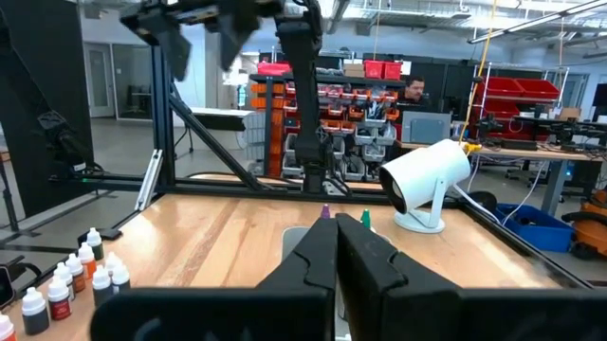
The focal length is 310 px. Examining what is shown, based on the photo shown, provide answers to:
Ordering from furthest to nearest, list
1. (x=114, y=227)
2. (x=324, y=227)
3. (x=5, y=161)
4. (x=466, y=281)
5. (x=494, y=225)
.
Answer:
(x=5, y=161)
(x=494, y=225)
(x=114, y=227)
(x=466, y=281)
(x=324, y=227)

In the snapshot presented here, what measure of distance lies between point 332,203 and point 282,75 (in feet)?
6.206

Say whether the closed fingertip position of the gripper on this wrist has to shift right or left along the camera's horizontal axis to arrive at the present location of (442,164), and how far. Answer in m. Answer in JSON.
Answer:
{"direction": "right", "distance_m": 0.252}

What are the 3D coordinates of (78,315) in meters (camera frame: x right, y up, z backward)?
(-0.257, -0.163, -0.344)

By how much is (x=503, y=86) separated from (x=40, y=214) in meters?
4.718

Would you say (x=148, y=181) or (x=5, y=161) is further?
(x=5, y=161)

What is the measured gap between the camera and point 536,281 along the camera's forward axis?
18.44 inches

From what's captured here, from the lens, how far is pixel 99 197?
294.1 centimetres

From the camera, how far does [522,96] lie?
3.500 metres

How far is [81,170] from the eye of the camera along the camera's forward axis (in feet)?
2.469

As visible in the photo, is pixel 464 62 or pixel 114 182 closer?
pixel 114 182

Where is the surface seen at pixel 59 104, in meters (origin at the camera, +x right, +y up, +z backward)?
(-1.842, 0.504, -2.277)

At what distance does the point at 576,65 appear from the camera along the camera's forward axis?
4404 mm

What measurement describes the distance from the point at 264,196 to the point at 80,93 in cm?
250.4

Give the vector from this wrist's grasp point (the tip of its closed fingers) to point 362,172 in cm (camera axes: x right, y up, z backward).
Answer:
(43.1, 1.1, -225.2)

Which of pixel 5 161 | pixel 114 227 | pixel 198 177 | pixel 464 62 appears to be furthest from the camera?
pixel 464 62

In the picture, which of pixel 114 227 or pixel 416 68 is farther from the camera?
pixel 416 68

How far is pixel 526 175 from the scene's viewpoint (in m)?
3.780

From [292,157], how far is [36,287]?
2155 millimetres

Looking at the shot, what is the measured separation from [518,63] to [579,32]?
0.803 meters

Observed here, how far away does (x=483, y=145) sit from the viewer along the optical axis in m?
2.338

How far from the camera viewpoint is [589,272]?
2111mm

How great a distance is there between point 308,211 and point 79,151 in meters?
0.579

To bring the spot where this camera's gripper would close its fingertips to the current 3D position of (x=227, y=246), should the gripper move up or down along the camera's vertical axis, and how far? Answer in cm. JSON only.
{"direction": "down", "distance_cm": 10.8}

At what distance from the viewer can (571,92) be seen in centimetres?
441.9

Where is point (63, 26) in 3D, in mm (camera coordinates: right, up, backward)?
(-1788, 1071, -2246)

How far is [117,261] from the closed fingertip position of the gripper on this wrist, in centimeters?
37.9
